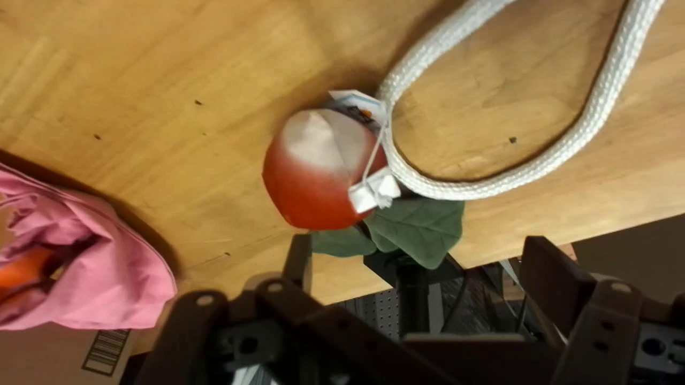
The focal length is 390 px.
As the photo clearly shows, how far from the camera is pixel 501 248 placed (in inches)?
14.89

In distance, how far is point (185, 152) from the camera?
0.997 feet

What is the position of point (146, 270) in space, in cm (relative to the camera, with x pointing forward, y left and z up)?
(40.4, 20.4, -7.7)

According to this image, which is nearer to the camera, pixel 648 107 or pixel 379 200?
pixel 379 200

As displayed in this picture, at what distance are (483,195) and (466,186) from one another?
0.015 m

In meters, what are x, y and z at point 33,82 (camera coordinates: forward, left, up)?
(0.261, 0.206, 0.075)

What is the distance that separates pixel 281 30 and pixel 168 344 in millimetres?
184

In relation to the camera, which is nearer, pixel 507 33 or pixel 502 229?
pixel 507 33

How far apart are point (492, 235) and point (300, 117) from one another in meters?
0.227

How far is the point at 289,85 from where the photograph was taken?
251 mm

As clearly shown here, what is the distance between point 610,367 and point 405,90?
0.650 feet

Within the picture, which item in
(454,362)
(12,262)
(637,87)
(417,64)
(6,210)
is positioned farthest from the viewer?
(6,210)

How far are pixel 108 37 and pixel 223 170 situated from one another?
12.1 centimetres

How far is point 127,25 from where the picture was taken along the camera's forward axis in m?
0.226

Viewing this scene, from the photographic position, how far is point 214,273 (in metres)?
0.455

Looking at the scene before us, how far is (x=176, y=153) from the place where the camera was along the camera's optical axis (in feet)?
1.005

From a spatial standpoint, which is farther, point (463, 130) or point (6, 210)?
point (6, 210)

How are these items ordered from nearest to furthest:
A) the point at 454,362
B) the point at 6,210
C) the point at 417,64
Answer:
the point at 454,362, the point at 417,64, the point at 6,210

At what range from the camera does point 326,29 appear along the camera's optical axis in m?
0.220

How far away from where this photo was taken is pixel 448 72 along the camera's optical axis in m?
0.235

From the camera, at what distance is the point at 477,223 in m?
0.351

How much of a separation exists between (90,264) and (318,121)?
0.246 m

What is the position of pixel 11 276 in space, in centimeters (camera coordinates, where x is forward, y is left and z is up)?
(32.4, 27.5, -6.7)
